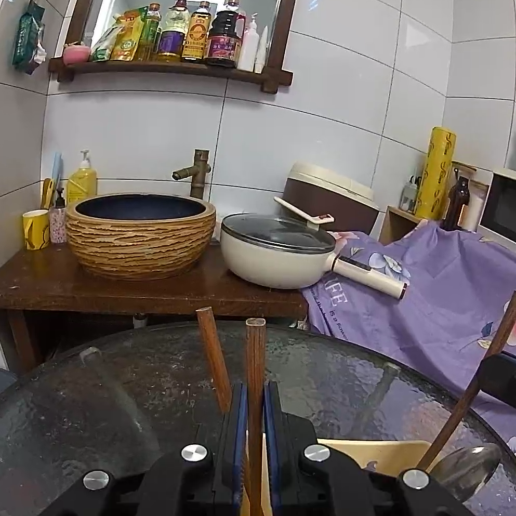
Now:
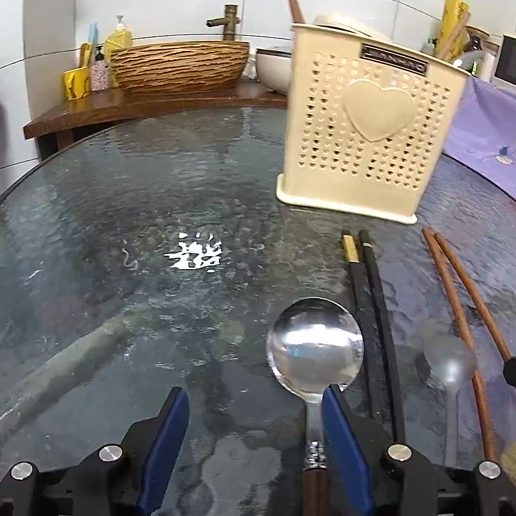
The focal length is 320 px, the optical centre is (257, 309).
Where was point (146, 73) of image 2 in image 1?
[97, 255]
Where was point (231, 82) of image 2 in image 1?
[193, 262]
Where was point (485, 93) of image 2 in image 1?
[469, 251]
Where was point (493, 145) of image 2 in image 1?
[477, 323]
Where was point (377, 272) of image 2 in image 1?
out of view
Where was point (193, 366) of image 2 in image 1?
out of view
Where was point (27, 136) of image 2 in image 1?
out of view
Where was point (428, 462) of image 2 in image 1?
on the gripper
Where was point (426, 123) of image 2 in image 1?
out of view
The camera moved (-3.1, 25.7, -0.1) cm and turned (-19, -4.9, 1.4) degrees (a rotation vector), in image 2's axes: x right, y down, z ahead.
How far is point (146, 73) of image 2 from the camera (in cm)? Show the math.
In image 1: (97, 255)
Lens distortion: too large to triangulate
Depth ≈ 57.2 cm
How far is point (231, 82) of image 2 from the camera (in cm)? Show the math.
In image 1: (193, 262)
Lens distortion: too large to triangulate
Depth ≈ 69.3 cm
